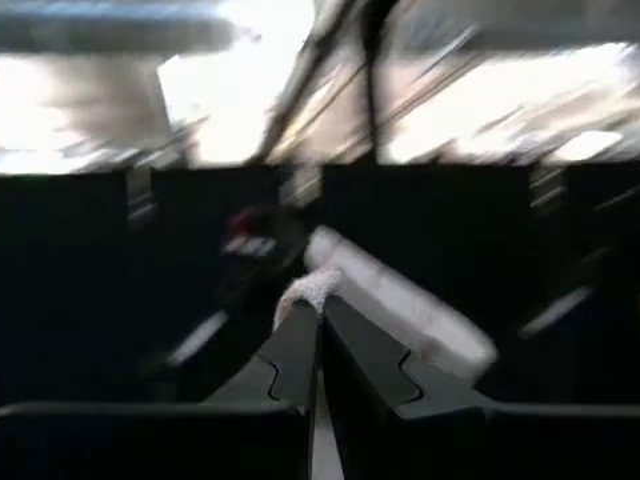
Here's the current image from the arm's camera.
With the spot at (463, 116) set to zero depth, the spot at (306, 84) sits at -1.05 m.
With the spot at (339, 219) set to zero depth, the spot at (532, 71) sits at 1.81 m.
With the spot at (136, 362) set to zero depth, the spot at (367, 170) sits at 0.21 m.
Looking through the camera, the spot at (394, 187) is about 1.44 m away.
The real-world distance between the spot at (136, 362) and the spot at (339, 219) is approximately 0.75 m.
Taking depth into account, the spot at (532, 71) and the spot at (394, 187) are 2.39 m apart.
